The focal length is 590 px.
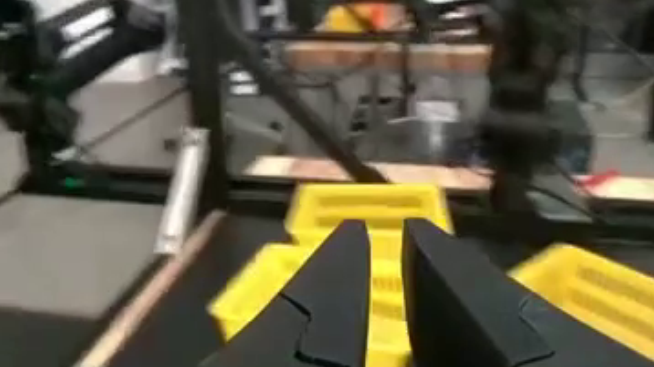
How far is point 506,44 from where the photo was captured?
561mm

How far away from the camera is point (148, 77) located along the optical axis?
417.3cm

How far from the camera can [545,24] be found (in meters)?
0.505

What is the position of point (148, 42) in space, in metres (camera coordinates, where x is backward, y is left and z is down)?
(-1.077, 0.324, -0.257)

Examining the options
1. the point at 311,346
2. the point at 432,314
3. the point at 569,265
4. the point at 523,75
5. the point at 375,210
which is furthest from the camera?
the point at 375,210

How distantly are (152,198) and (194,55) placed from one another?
7.80 inches

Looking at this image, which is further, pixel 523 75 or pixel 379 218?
pixel 379 218

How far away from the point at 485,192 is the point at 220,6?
15.36 inches

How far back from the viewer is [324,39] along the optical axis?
75.45 inches

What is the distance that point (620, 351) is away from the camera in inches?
2.47

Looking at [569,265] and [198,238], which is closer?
[569,265]

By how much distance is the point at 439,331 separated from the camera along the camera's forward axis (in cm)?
8.4

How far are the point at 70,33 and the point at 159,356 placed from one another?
1.934ft

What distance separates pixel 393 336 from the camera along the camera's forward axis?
0.511 metres

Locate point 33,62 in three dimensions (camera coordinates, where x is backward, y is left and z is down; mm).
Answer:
(-780, 385, -159)

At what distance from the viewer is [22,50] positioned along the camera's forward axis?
774 mm

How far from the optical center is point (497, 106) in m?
0.636

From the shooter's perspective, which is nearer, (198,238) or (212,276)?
(212,276)

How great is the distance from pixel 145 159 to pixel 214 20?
0.910 feet

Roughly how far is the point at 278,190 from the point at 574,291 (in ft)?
1.263

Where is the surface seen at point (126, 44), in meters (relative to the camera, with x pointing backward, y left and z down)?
(-1.011, 0.341, -0.238)

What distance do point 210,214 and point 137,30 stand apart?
46.6 cm

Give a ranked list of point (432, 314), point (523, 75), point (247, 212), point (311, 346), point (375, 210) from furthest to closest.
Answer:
point (247, 212) → point (375, 210) → point (523, 75) → point (432, 314) → point (311, 346)
